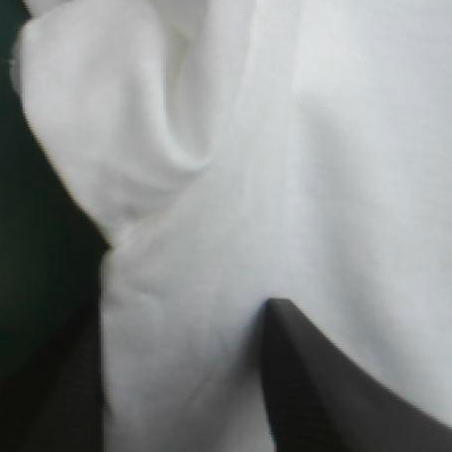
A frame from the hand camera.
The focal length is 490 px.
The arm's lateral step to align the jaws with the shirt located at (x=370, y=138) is 47 mm to the right.
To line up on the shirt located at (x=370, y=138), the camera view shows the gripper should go up.
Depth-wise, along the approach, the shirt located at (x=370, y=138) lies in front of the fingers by 26 mm.
